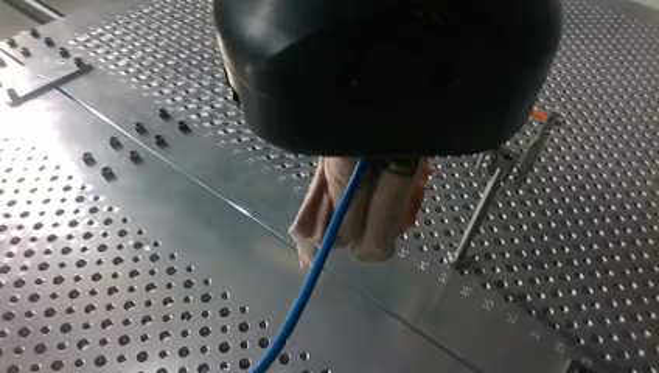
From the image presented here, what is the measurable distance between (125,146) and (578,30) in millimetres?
635

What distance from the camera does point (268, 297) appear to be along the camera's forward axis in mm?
376

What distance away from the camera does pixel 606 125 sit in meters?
0.547

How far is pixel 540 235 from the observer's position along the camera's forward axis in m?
0.435

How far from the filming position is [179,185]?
44.6 centimetres

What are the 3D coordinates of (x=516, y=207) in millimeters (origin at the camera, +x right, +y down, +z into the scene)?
(175, 6, 455)

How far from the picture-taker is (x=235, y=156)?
47.8cm

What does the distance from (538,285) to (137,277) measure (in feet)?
1.084

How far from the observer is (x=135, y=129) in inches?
19.26

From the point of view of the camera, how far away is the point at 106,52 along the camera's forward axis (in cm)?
57.9

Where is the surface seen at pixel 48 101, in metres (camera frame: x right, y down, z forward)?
(-0.308, -0.107, 0.510)

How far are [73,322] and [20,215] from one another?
0.125m

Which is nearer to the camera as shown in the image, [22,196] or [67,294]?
[67,294]

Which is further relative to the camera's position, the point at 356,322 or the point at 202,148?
the point at 202,148

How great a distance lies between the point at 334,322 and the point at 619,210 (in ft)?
0.996

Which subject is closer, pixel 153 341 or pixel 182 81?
pixel 153 341

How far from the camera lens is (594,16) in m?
0.722

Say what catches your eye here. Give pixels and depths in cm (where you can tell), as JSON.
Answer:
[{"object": "blue cable", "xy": [311, 280]}, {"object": "post", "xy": [477, 213], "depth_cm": 36.2}, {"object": "perforated table", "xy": [156, 257], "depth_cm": 39.6}]
